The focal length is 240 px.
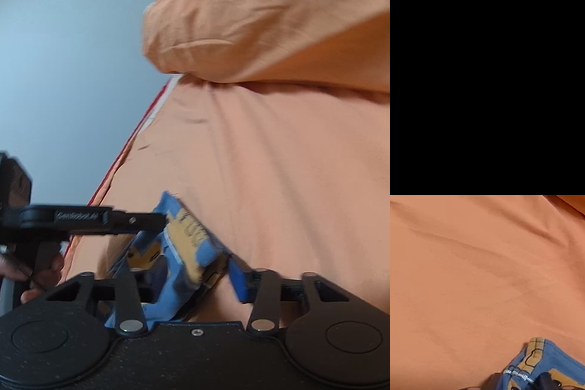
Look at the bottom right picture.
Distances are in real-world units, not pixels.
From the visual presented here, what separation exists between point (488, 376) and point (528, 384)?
3.6 cm

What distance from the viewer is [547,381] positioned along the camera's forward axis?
0.111m

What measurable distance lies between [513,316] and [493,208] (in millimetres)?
120

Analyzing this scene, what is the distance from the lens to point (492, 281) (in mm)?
187

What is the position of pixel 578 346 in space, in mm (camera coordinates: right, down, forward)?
(73, 42, 172)

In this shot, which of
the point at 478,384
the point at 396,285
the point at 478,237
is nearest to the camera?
the point at 478,384

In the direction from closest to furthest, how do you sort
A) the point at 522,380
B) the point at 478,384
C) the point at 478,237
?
the point at 522,380 < the point at 478,384 < the point at 478,237

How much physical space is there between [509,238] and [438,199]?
9.1 centimetres

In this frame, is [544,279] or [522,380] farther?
[544,279]

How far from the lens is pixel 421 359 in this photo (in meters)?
0.151

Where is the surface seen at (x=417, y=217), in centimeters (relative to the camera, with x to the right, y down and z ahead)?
(-7.0, -7.5, 21.4)

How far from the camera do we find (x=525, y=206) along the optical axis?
23.7cm

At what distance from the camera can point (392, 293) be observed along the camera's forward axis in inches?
6.79

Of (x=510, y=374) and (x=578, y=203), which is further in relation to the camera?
(x=578, y=203)

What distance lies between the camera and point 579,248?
0.691 feet

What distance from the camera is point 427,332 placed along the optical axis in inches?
6.35

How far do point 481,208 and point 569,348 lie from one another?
0.161 metres

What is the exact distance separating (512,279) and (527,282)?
0.53 inches

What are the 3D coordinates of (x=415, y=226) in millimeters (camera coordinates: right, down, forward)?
(-69, -63, 208)

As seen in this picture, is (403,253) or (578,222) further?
(578,222)

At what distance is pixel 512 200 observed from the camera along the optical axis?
239 millimetres

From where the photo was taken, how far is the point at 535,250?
0.209 m
